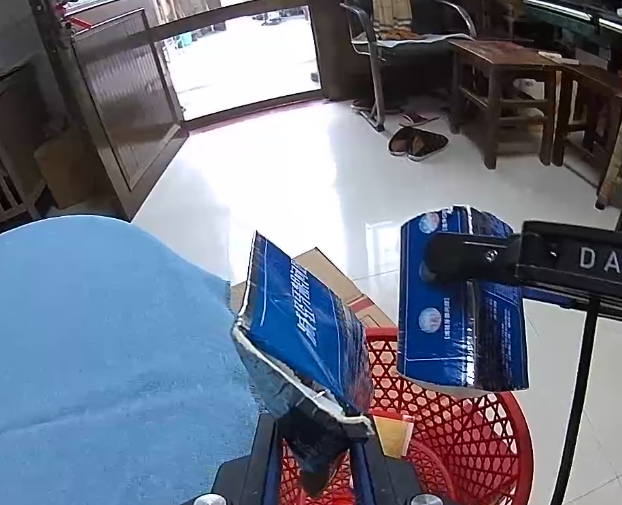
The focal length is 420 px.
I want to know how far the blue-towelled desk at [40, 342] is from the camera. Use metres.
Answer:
0.36 metres
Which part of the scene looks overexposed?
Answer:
The area outside the open doorway is washed out by bright light.
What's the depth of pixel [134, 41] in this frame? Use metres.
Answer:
1.81 metres
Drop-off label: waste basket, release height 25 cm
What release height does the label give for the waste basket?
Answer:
25 cm
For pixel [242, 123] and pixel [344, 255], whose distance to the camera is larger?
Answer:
Pixel [242, 123]
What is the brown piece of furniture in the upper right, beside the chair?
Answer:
It is a small wooden table or stool.
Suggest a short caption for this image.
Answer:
Gripper holding crumpled packaging over a basket
